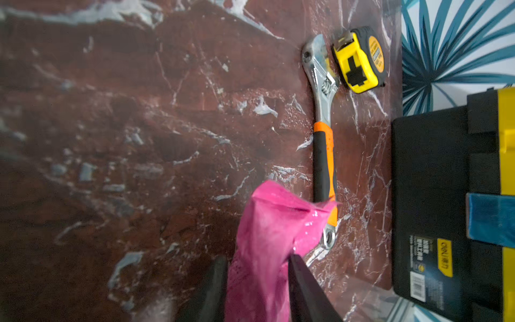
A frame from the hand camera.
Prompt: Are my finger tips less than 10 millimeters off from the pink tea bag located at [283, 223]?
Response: Nope

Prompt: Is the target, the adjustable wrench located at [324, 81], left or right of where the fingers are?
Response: Hmm, right.

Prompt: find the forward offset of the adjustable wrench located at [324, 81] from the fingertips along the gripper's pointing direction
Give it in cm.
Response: About 13.7 centimeters.

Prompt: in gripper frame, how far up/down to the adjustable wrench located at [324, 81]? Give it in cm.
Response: Move 7.2 centimeters up.

